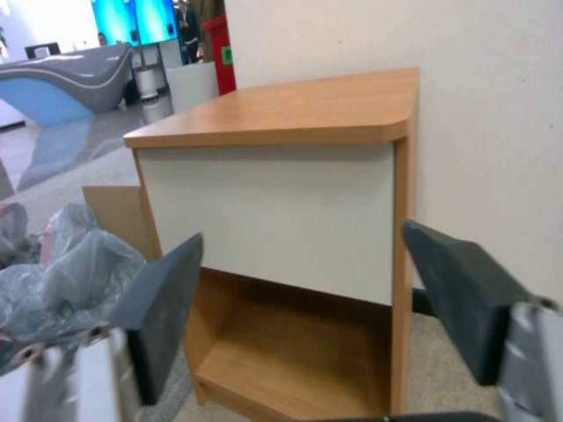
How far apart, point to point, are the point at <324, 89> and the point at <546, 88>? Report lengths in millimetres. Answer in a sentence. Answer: That's roughly 389 mm.
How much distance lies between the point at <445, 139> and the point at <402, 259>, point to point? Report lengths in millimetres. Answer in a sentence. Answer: I'd say 365 mm.
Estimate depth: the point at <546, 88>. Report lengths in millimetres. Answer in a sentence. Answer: The camera is 493 mm from the point at <546, 88>.
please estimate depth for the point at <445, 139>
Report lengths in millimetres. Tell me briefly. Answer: 582 mm or so.
